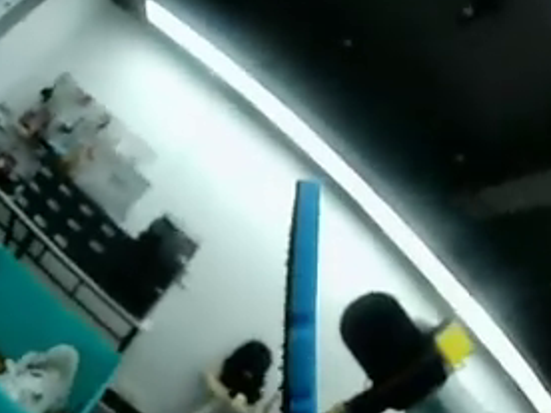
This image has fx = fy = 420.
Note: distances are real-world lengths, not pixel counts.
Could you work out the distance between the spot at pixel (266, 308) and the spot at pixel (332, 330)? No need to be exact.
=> 58 cm
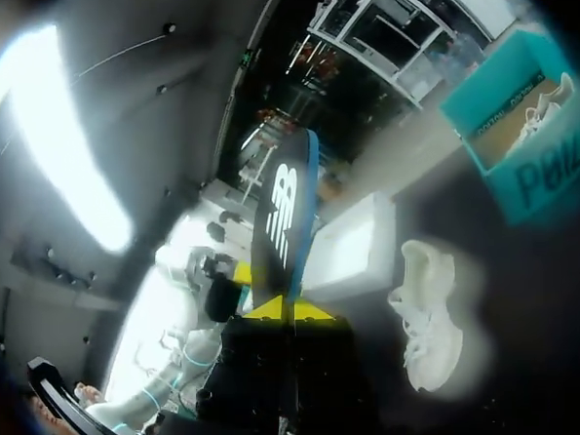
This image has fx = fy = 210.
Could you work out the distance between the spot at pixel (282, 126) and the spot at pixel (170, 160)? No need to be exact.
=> 233 cm
